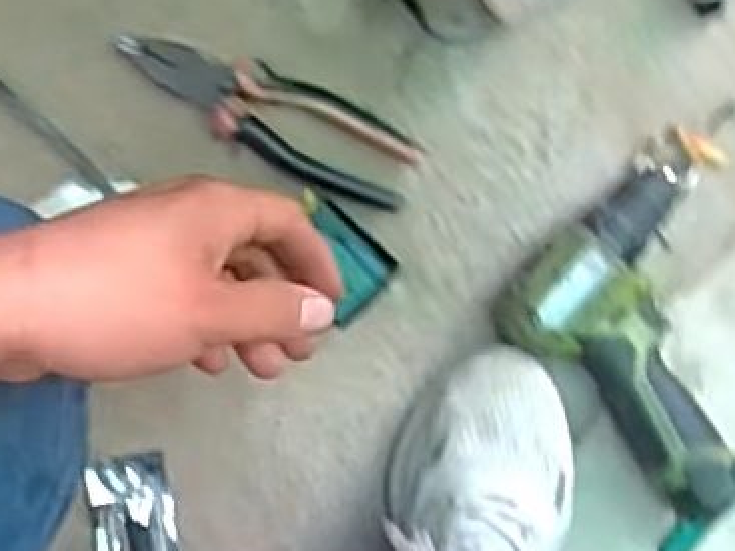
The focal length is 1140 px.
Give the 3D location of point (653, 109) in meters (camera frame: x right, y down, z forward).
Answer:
(0.185, -0.107, 0.732)

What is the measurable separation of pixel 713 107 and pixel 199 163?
0.327 meters

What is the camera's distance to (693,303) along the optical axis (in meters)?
0.745

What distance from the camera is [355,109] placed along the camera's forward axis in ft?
2.306

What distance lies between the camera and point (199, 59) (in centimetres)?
69.0

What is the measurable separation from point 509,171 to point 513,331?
4.07 inches

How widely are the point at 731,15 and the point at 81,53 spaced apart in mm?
414

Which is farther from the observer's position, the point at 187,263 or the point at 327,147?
the point at 327,147

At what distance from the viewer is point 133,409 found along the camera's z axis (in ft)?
2.283

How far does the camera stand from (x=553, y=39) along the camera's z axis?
726 millimetres

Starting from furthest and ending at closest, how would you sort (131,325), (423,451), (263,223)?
(423,451) > (263,223) > (131,325)

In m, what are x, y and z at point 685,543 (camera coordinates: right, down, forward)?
(0.205, 0.173, 0.733)

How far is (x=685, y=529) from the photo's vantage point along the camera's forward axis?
0.733 metres

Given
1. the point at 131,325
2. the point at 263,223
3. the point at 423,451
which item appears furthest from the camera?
the point at 423,451

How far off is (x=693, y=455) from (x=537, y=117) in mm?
232

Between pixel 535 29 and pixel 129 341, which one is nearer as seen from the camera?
pixel 129 341

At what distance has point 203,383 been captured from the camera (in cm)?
70.5

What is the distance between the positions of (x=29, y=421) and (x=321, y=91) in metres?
0.319

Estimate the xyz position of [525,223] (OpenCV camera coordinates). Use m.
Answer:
(0.100, -0.033, 0.721)

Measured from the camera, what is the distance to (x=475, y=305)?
0.720 m

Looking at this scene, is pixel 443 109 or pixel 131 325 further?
pixel 443 109

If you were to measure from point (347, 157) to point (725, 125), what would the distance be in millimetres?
253

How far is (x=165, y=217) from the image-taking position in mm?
384
